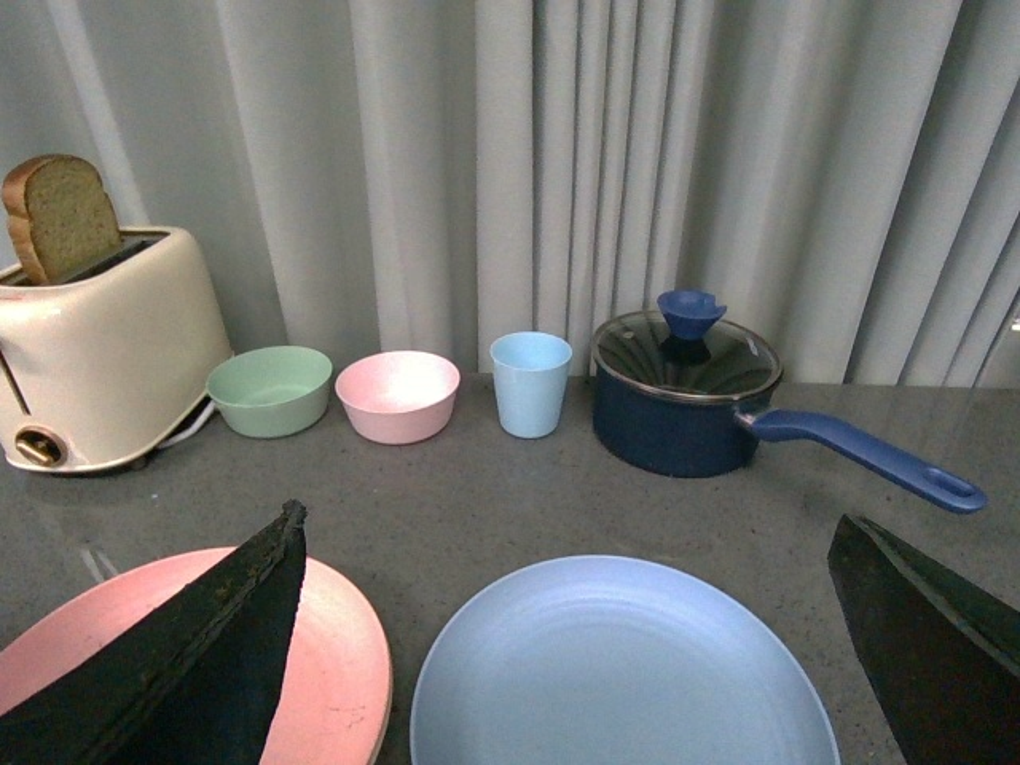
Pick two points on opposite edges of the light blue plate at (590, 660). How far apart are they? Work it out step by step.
Physical size: about 21.3 cm
Edges: (426, 660), (796, 660)
Size in the image = 796 - 426 = 370 px
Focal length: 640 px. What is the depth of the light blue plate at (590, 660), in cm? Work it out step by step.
Depth = focal length * physical size / size in the image = 640 * 21.3 / 370 = 36.8 cm
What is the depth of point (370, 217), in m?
0.630
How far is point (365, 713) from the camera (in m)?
0.346
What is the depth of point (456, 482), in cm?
54.9
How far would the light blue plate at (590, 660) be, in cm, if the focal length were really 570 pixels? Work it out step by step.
Depth = focal length * physical size / size in the image = 570 * 21.3 / 370 = 32.8 cm
